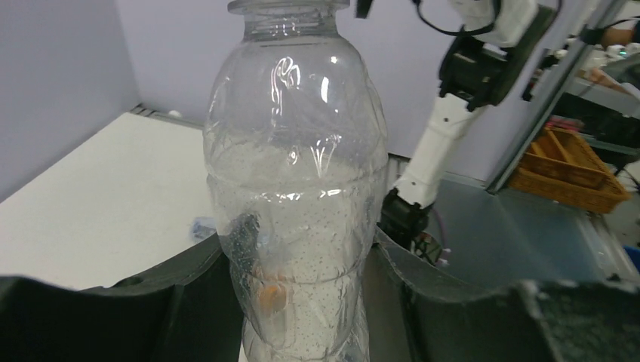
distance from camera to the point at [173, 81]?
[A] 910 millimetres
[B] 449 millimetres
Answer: [A] 910 millimetres
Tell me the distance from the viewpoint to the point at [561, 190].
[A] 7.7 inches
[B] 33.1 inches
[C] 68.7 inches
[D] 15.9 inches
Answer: [B] 33.1 inches
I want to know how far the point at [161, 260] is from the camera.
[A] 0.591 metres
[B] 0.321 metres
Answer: [A] 0.591 metres
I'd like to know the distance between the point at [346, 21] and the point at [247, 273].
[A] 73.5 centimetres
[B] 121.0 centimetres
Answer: [A] 73.5 centimetres
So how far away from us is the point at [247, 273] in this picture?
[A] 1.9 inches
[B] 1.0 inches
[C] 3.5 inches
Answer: [C] 3.5 inches
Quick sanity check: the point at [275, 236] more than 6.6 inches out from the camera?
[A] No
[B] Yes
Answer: [A] No
